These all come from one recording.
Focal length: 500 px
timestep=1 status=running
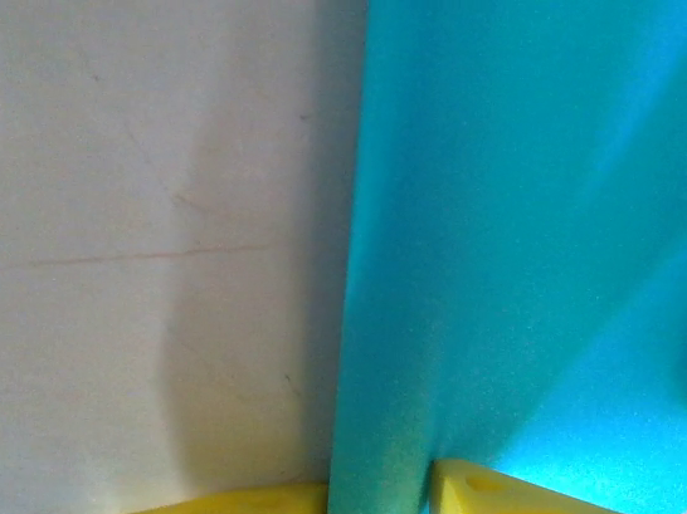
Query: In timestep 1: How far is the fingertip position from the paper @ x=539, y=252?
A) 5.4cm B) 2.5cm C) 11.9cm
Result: A)
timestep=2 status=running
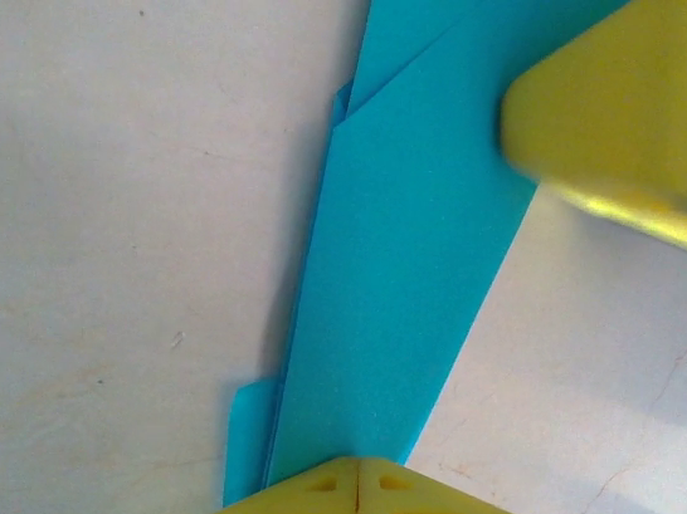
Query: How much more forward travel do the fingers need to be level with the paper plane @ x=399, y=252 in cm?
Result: 1.7cm.
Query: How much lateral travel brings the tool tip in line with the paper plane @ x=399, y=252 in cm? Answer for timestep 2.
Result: Right: 0.8cm.
